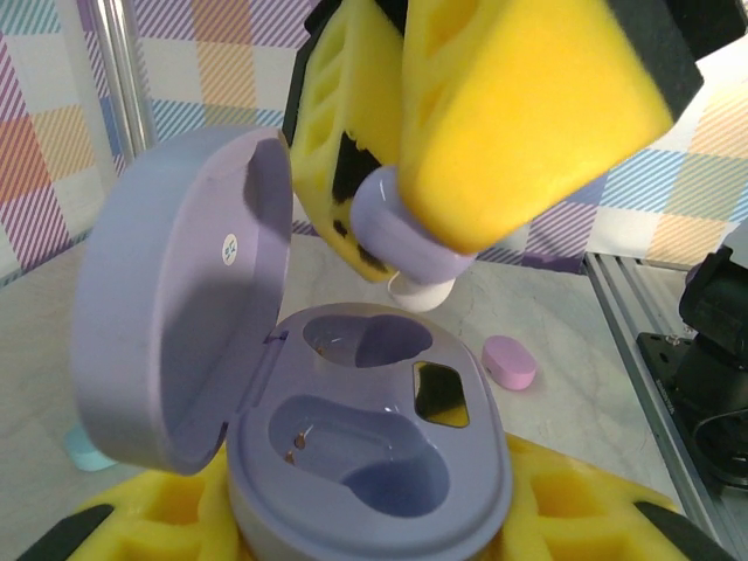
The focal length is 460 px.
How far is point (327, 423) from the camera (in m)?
0.069
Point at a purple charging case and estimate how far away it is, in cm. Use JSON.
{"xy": [329, 402], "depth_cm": 6.9}
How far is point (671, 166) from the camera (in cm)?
62.7
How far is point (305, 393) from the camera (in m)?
0.070
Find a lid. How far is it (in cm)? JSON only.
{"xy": [149, 269], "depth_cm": 4.7}
